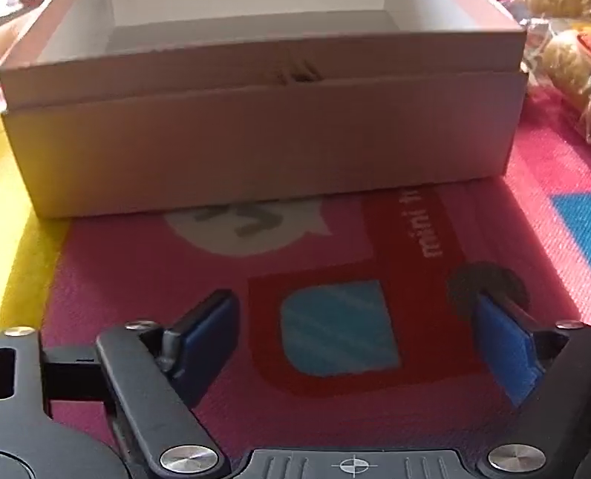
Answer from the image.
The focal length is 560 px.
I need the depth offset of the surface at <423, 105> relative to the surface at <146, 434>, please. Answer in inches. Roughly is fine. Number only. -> 5
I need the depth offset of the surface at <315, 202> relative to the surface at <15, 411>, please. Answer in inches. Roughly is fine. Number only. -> 6
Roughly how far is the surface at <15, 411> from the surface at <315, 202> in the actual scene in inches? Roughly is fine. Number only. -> 6
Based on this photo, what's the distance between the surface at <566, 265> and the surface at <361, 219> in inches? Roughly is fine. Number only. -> 3
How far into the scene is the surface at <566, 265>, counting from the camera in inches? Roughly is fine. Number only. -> 7
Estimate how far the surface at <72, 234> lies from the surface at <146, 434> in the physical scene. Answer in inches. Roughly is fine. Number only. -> 6
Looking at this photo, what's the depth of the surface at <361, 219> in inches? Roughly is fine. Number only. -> 8
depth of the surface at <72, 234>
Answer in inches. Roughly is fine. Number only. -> 8
